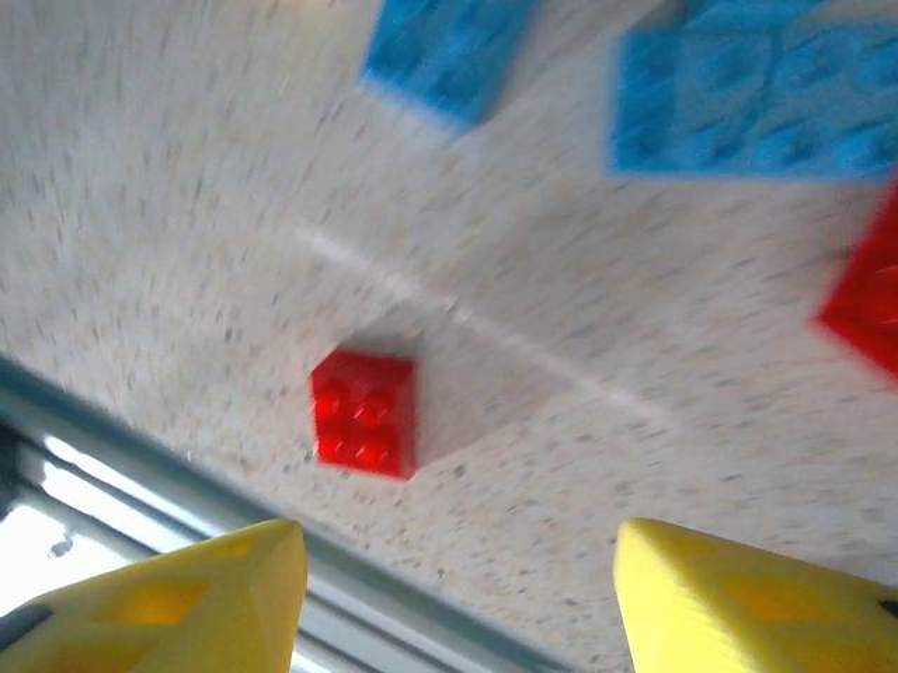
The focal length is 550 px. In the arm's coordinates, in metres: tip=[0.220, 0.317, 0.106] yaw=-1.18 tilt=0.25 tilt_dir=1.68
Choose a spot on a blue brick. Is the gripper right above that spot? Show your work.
Blue brick: pixel (796, 104)
Going straight down, the gripper lands at: (525, 341)
Error right in the picture: about 0.058 m
Error up in the picture: about 0.070 m
Picture right, in the arm's axes = (cos(yaw), sin(yaw)) = (cos(-1.18), sin(-1.18)) = (0.381, -0.925)
Picture up, in the arm's axes = (-sin(yaw), cos(yaw)) = (0.925, 0.381)
Move = error right * picture right + error up * picture up = 0.058 * (0.381, -0.925) + 0.070 * (0.925, 0.381) = (0.087, -0.027) m
Target = tip + move = (0.220, 0.317) + (0.087, -0.027) = (0.307, 0.290) m
Length of the move = sqrt(0.087^2 + (-0.027)^2) = 0.091 m
Lined up (within 0.02 m)? 0.091 >= 0.02, so no
